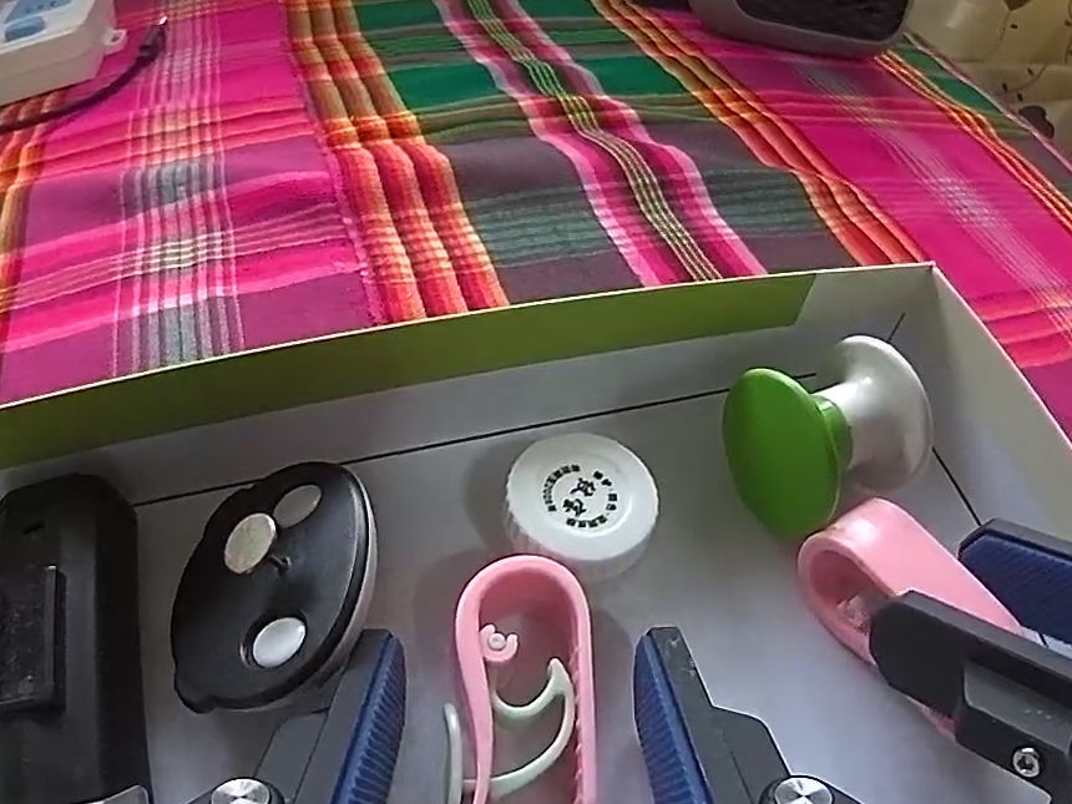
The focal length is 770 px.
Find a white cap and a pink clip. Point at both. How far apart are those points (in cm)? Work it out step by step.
White cap: at (580, 501), depth ≈ 12.9 cm
Pink clip: at (526, 703), depth ≈ 11.5 cm
Gap in the image plane ≈ 3.2 cm
Depth gap = 12.9 - 11.5 = 1.4 cm
Straight-line distance = √(gap in the image plane² + depth gap²) = √(3.2² + 1.4²) = 3.5 cm
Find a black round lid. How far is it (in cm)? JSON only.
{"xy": [277, 585], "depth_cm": 11.4}
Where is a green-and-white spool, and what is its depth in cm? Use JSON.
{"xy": [823, 430], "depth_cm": 12.9}
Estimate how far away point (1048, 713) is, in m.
0.086
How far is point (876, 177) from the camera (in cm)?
24.8
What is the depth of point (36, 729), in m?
0.093
